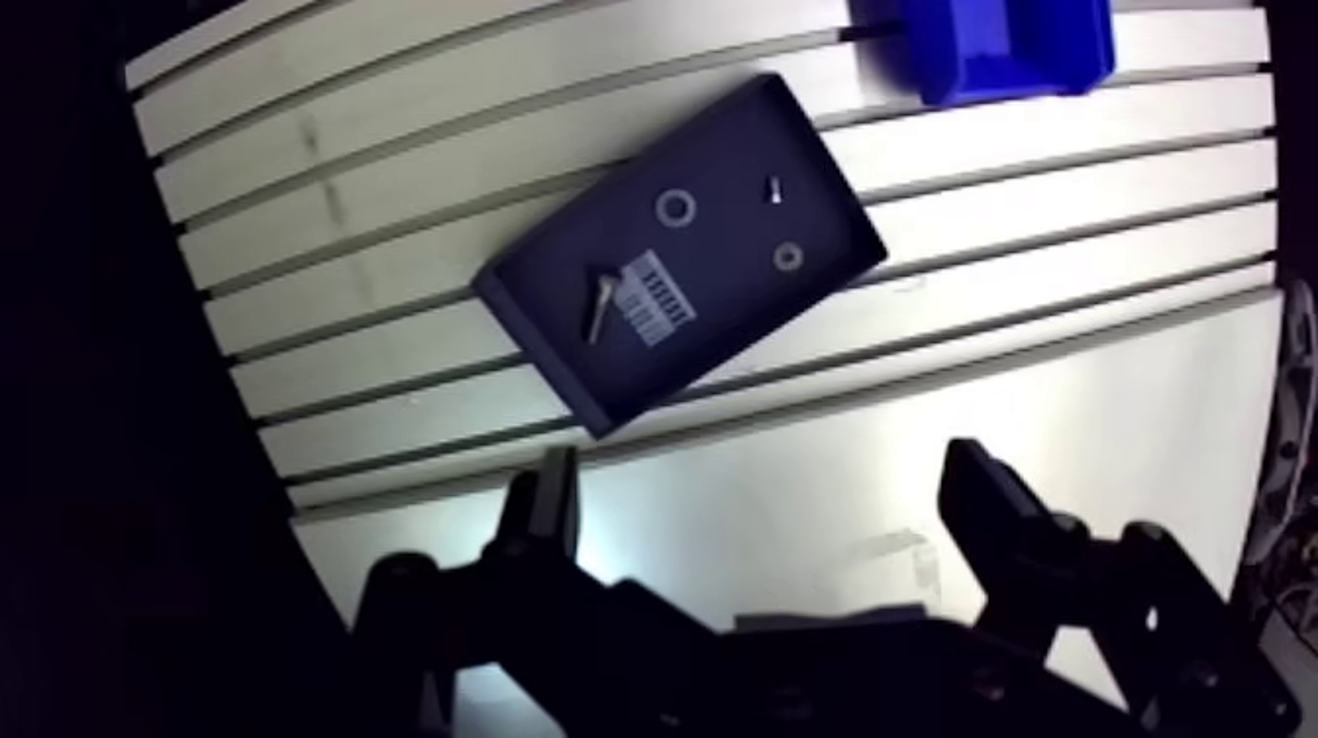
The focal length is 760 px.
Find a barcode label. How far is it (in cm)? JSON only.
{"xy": [652, 303], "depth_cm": 45.1}
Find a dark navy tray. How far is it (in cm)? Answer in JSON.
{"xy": [724, 224], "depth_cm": 43.2}
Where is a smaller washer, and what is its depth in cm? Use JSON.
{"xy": [675, 203], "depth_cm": 42.6}
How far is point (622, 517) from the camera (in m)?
0.505
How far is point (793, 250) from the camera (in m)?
0.436
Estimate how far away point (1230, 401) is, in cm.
46.7
